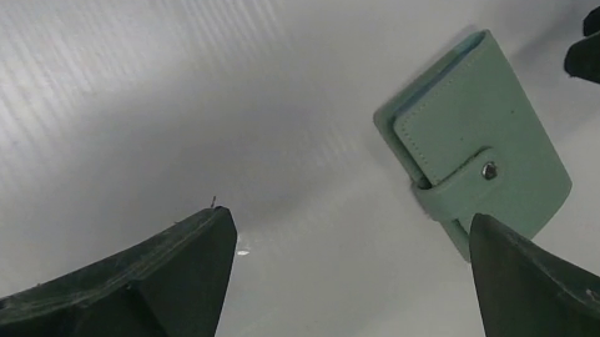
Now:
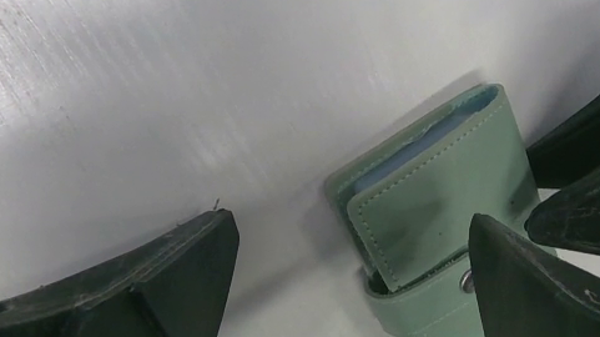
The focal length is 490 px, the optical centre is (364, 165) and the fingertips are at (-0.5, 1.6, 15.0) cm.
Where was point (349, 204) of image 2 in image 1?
[395, 124]
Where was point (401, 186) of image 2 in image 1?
[428, 107]
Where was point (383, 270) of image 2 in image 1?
[425, 169]
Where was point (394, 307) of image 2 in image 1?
[437, 197]
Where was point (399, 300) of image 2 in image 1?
[440, 191]
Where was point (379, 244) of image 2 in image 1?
[420, 150]
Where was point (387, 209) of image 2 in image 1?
[422, 124]
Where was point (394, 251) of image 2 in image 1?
[432, 154]
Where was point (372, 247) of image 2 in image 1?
[415, 153]
